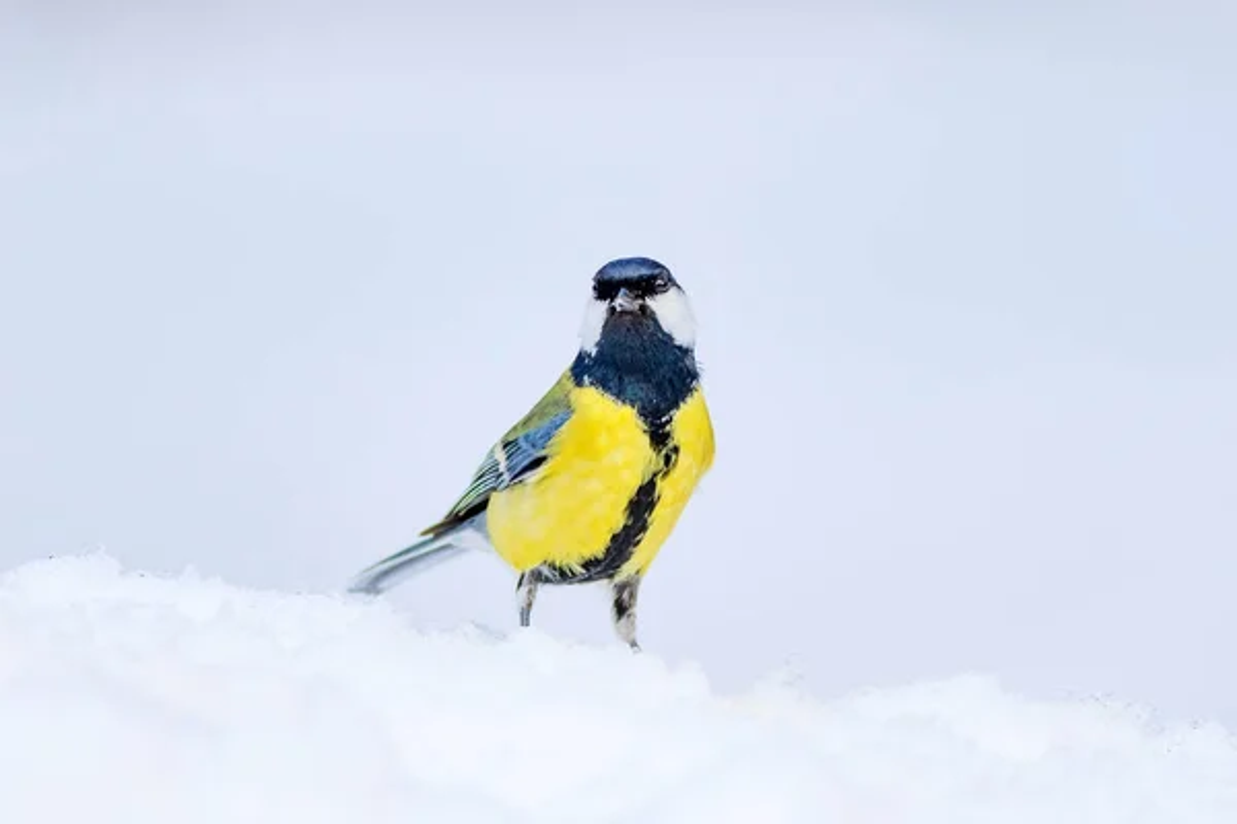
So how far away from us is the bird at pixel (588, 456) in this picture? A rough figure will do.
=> The distance from the camera to the bird at pixel (588, 456) is 70 centimetres.
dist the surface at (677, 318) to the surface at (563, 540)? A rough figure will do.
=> Taking depth into account, the surface at (677, 318) and the surface at (563, 540) are 6 centimetres apart.
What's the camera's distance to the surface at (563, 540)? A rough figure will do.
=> The camera is separated from the surface at (563, 540) by 70 centimetres.
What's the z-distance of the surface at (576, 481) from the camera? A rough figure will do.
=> The surface at (576, 481) appears at a camera distance of 70 centimetres.
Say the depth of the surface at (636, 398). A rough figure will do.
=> Measured from the camera, the surface at (636, 398) is 70 centimetres away.
